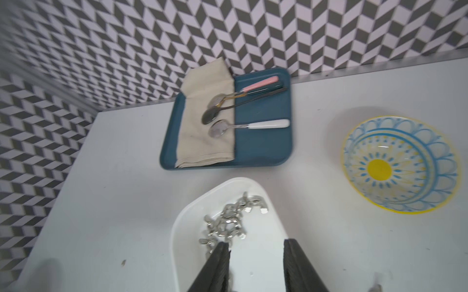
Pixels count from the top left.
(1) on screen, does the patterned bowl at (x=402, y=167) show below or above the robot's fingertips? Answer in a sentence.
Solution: The patterned bowl at (x=402, y=167) appears above the robot's fingertips in the image.
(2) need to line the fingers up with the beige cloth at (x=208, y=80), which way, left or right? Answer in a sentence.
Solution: From the hand's current position, the beige cloth at (x=208, y=80) is to the left.
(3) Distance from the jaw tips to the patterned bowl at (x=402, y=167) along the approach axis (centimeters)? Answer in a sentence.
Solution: In the pointing direction, the distance still to close between the jaws and the patterned bowl at (x=402, y=167) is 14.0 centimeters.
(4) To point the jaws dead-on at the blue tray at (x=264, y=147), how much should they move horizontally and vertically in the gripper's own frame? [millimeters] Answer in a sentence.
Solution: Aligning the claw with the blue tray at (x=264, y=147) in gripper coordinates takes 40 millimeters right and 50 millimeters down.
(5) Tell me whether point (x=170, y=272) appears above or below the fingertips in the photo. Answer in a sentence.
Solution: Point (x=170, y=272) appears below the fingertips in the photo.
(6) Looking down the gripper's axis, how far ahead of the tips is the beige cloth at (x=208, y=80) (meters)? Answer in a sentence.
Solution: The forward offset of the beige cloth at (x=208, y=80) from the gripper's fingertips along the tool axis is 0.356 meters.
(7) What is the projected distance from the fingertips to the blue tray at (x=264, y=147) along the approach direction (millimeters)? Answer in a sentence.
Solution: The axial distance from the jaws to the blue tray at (x=264, y=147) is 226 millimeters.
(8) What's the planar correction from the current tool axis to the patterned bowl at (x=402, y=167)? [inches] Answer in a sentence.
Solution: The sideways and vertical offset from the gripper's axis to the patterned bowl at (x=402, y=167) is 8.9 inches right and 1.5 inches down.
